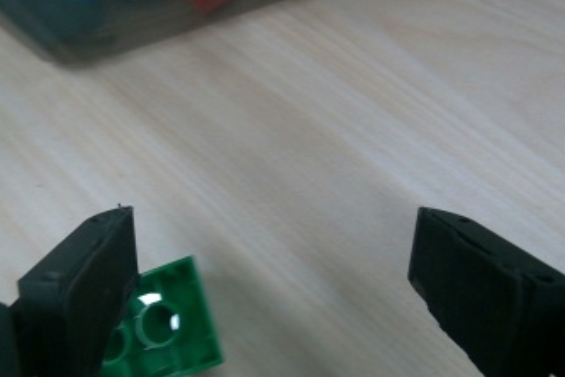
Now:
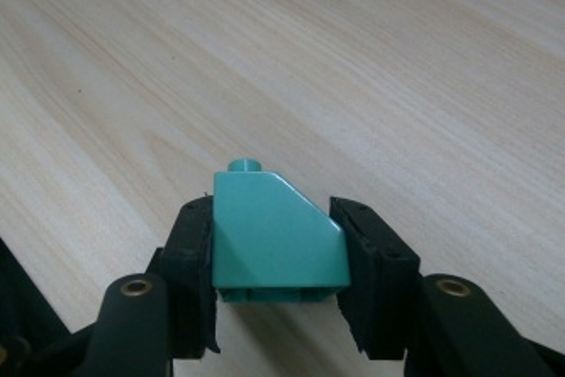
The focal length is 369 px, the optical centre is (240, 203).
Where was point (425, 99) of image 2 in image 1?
[277, 239]
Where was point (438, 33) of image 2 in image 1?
[298, 160]
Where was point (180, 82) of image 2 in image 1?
[44, 214]
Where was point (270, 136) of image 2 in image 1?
hidden
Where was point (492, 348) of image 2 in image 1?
on the gripper
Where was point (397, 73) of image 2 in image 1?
[253, 208]
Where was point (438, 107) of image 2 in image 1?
[289, 249]
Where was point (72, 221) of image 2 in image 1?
out of view
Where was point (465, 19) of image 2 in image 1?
[326, 144]
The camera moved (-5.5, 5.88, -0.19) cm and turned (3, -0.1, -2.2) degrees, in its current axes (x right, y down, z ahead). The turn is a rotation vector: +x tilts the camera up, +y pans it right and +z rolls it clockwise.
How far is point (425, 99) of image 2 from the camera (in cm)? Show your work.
Match in image 1: (277, 239)
Lens distortion: small
Without the rotation = (277, 239) rotated by (-3, 0.1, 2.2) degrees = (276, 260)
Parallax in y = 260 - 99 = 161 px
Pixels from centre = 260 - 203 = 57 px
Depth = (focal length * move down - pixels from centre * move ahead) / parallax = (369 * 5.88 - 57 * (-0.19)) / 161 = (2169.72 - (-10.83)) / 161 = 2180.55 / 161 = 13.5 cm
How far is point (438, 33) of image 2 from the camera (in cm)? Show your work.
Match in image 1: (298, 160)
Lens distortion: small
Without the rotation = (298, 160) rotated by (-3, 0.1, 2.2) degrees = (300, 182)
Parallax in y = 182 - 33 = 149 px
Pixels from centre = 182 - 203 = -21 px
Depth = (focal length * move down - pixels from centre * move ahead) / parallax = (369 * 5.88 - (-21) * (-0.19)) / 149 = (2169.72 - 3.99) / 149 = 2165.73 / 149 = 14.5 cm
